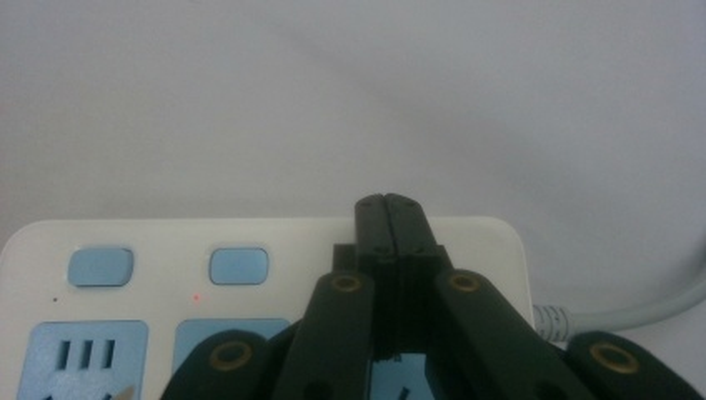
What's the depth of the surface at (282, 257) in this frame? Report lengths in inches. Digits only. 4.5
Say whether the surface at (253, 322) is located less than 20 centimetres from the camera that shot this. yes
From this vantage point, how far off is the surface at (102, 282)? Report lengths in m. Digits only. 0.110
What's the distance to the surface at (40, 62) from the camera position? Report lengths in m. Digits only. 0.162
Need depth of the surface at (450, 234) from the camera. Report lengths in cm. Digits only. 11.9
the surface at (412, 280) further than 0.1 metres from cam no
